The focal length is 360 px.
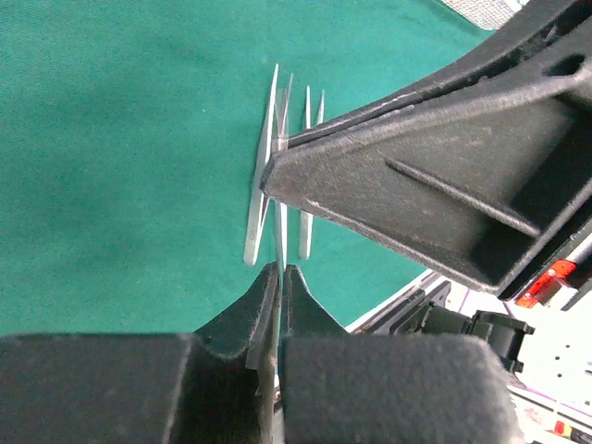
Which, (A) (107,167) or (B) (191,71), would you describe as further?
(B) (191,71)

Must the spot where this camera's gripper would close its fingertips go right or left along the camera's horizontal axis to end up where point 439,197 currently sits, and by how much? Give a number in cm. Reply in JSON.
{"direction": "right", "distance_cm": 5.1}

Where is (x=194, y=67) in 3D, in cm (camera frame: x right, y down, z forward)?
(-5.6, -8.6, 19.5)

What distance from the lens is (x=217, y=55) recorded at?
203 mm

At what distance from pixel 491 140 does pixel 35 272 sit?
0.188 m

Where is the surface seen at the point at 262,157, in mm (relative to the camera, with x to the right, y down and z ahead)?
(-25, -46, 243)

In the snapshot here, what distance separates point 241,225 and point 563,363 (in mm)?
408

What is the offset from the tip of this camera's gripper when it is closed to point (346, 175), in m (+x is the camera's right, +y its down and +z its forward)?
(0.021, -0.034, -0.040)

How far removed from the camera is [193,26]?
0.189m

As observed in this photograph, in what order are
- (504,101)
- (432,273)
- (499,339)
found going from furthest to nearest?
(432,273), (499,339), (504,101)

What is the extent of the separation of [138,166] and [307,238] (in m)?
0.149

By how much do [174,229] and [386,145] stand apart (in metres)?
0.143

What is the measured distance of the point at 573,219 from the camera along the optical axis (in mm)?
103

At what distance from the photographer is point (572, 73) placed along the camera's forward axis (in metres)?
0.092

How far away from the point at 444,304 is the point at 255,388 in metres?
0.596

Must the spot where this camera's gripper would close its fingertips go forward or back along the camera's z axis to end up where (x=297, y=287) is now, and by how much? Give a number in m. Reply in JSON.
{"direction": "back", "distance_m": 0.035}

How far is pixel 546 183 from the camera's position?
0.349 feet

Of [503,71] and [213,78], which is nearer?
[503,71]

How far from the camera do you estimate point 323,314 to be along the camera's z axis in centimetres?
9.3

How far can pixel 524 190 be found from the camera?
112 millimetres

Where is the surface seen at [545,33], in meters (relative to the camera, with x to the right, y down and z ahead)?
(0.073, -0.057, 0.106)

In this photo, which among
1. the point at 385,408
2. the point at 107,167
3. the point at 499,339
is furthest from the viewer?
the point at 499,339

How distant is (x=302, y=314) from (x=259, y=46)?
0.618 feet

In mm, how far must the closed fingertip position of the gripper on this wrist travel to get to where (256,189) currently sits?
109

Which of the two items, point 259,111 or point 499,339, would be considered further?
point 499,339

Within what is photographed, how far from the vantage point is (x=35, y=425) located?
1.15 inches

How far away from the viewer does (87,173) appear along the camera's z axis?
0.167m
